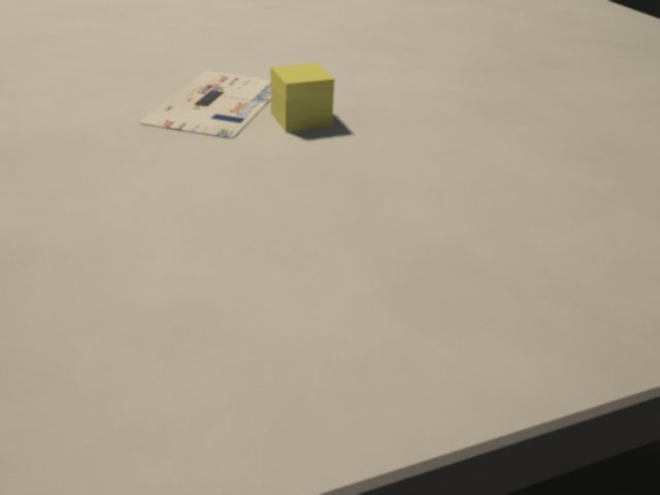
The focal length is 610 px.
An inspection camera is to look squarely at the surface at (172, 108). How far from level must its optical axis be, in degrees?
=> 90
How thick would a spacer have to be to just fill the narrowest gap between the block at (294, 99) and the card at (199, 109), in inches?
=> 0.3
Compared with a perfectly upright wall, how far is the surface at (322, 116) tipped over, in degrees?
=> 0
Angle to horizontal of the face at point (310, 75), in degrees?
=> 1
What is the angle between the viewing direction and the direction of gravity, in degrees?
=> 55
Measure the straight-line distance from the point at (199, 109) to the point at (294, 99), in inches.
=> 2.4
